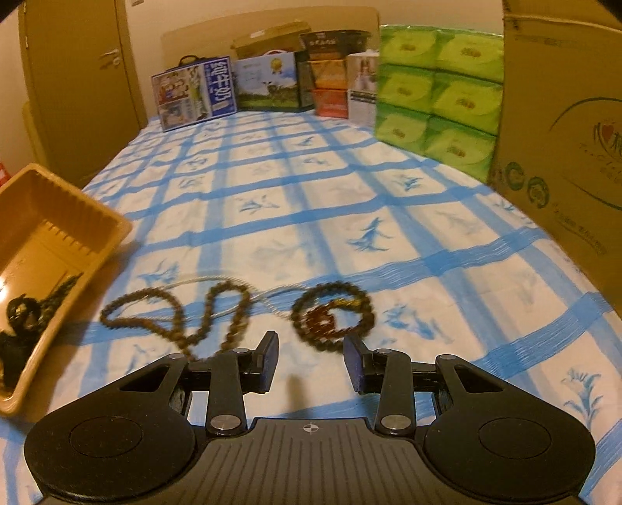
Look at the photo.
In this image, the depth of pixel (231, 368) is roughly 0.081 m.
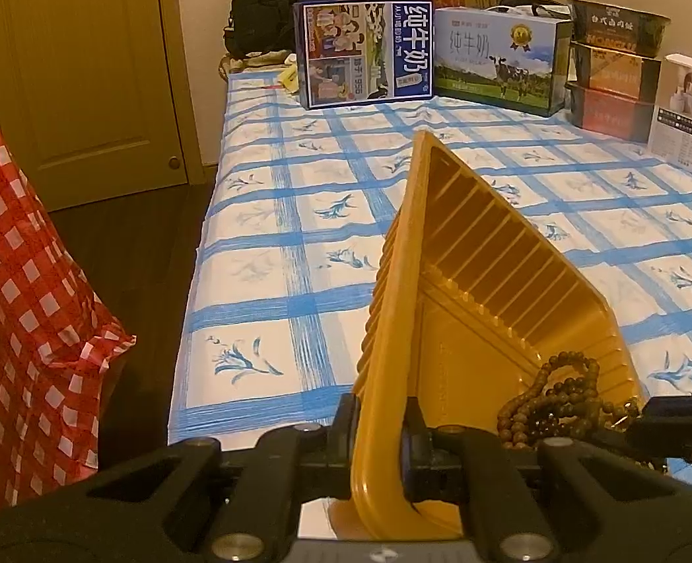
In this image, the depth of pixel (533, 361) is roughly 0.359 m.
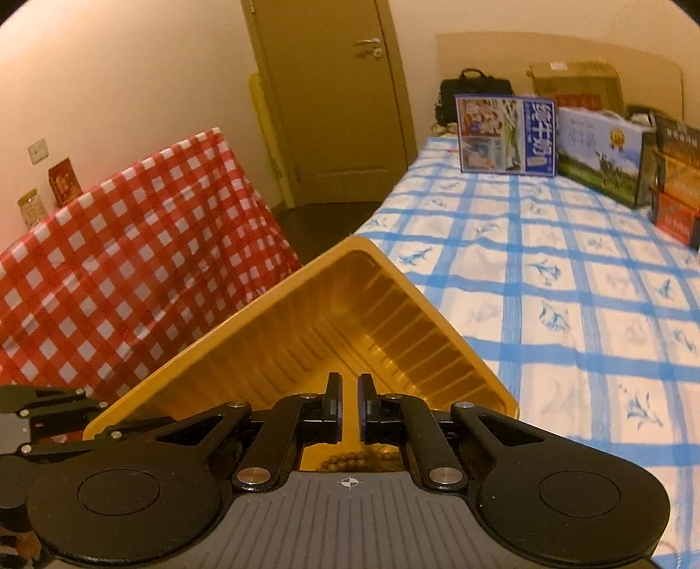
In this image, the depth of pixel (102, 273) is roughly 0.481 m.
